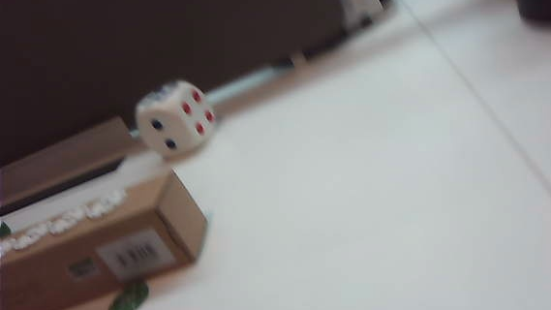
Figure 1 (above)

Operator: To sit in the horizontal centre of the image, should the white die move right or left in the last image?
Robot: right
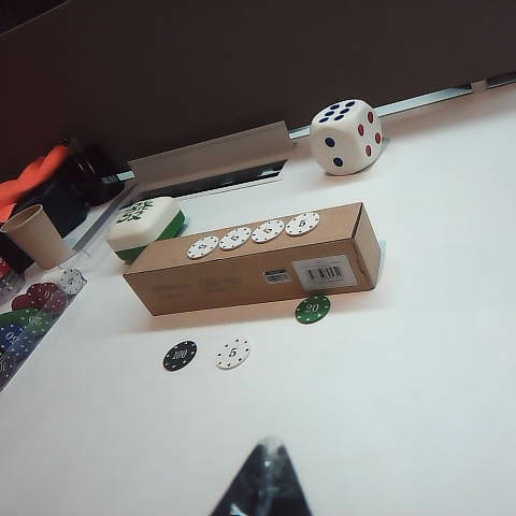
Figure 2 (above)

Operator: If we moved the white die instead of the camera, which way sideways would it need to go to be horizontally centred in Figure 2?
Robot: left
